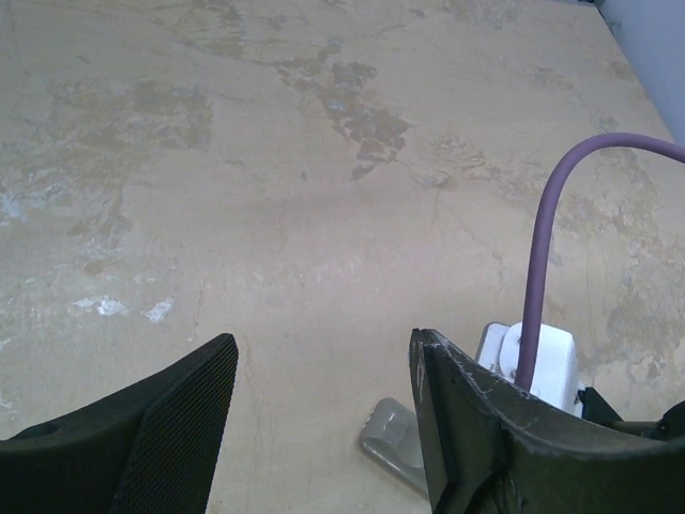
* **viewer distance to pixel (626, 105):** 71.5 centimeters
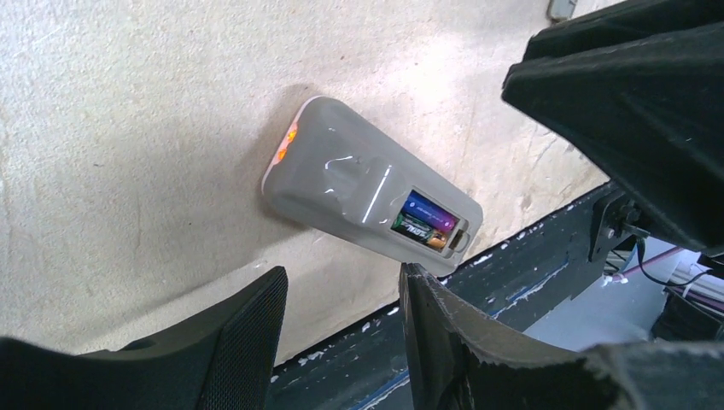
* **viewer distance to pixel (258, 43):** 12.8 centimeters
